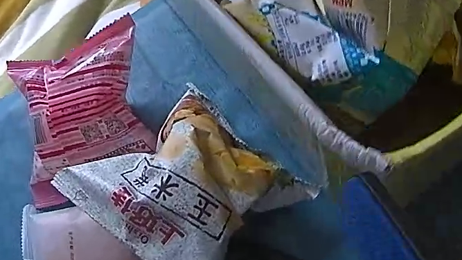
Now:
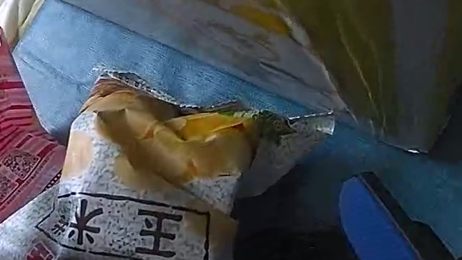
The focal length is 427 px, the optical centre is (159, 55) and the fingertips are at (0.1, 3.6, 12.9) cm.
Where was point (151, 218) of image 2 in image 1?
[202, 200]
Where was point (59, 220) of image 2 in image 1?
[140, 177]
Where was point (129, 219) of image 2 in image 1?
[191, 196]
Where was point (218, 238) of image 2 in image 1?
[230, 227]
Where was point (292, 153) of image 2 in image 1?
[288, 198]
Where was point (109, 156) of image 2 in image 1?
[193, 157]
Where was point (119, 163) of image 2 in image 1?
[197, 163]
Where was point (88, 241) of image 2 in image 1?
[162, 198]
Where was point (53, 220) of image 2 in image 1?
[135, 175]
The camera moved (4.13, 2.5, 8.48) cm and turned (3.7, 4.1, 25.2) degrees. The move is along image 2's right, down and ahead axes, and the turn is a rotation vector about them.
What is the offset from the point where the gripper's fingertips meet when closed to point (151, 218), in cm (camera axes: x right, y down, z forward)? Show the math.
In image 1: (202, 200)
Lens distortion: too large to triangulate
Depth ~ 12.5 cm
Right of the camera ~ -0.2 cm
Down from the camera ~ 5.0 cm
Offset = (right, down, depth) - fingertips = (-0.2, 5.0, 12.5) - (0.1, 3.6, 12.9) = (-0.3, 1.4, -0.4) cm
If I closed now, would that point be between the fingertips? maybe
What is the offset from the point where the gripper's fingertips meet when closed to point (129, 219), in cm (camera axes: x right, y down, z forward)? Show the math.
In image 1: (191, 196)
Lens distortion: small
With the camera's turn undone = (191, 196) rotated by (-3.7, -4.1, -25.2) degrees = (225, 204)
Parallax in x = 225 - 129 = 96 px
Pixels from centre = 225 - 159 = 66 px
Depth = (focal length * move right - pixels from centre * move ahead) / parallax = (427 * 4.13 - 66 * 8.48) / 96 = (1763.51 - 559.68) / 96 = 1203.83 / 96 = 12.5 cm
Right of the camera ~ -0.9 cm
Down from the camera ~ 5.1 cm
Offset = (right, down, depth) - fingertips = (-0.9, 5.1, 12.5) - (0.1, 3.6, 12.9) = (-1.0, 1.5, -0.4) cm
If I closed now, would that point be between the fingertips? maybe
